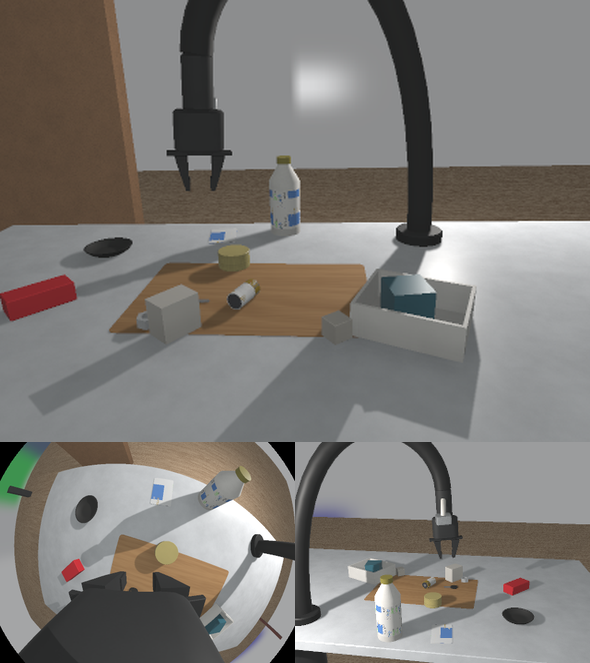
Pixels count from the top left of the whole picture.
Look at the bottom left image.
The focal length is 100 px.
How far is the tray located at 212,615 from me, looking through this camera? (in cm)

23.9 cm.

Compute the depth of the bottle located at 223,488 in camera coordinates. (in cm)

12.5 cm.

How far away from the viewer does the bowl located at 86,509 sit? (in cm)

25.4 cm.

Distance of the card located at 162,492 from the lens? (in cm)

23.9 cm.

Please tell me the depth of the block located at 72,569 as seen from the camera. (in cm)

25.3 cm.

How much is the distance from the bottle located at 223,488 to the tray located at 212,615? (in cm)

34.9 cm.

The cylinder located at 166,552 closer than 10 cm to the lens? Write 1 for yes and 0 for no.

0

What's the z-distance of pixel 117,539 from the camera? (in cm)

26.3 cm.

